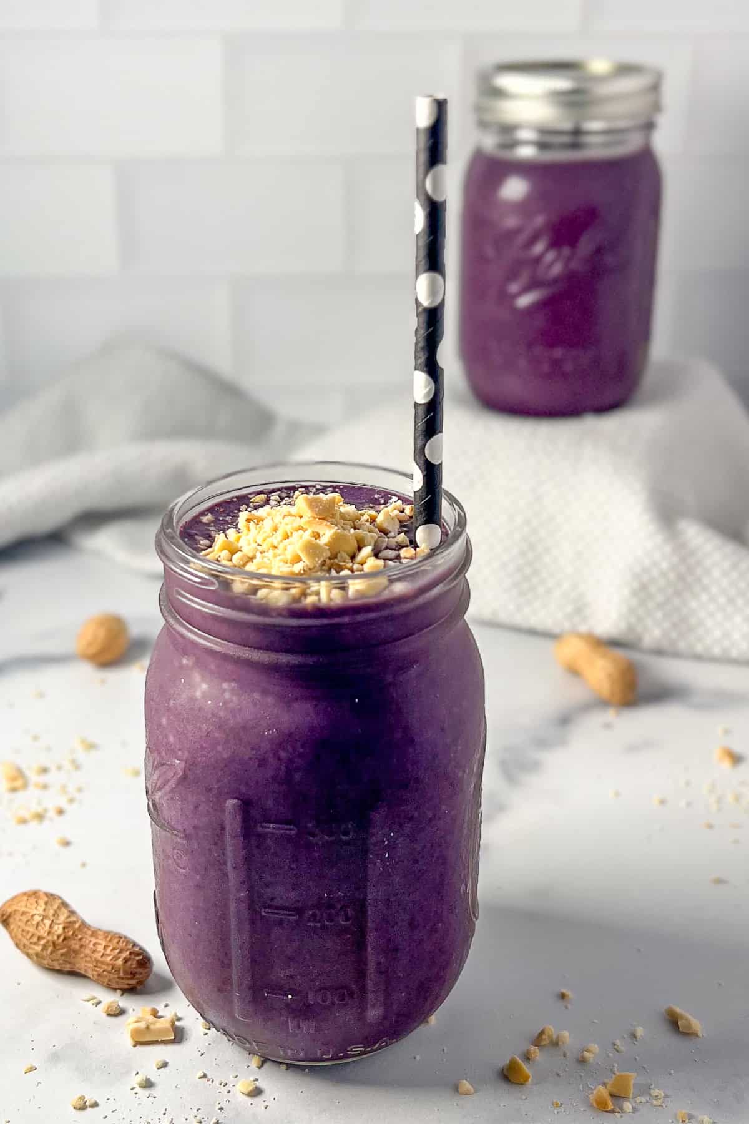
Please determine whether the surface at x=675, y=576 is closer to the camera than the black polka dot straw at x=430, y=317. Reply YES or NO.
NO

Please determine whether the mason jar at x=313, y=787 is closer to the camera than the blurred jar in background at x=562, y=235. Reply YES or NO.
YES

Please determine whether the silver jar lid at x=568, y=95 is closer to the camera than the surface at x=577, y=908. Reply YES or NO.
NO

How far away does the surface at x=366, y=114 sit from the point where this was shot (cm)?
Approximately 83.6 centimeters.

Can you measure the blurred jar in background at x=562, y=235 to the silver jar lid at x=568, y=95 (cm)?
Looks like 5.0 centimeters.

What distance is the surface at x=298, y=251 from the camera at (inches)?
Estimated at 34.1 inches.

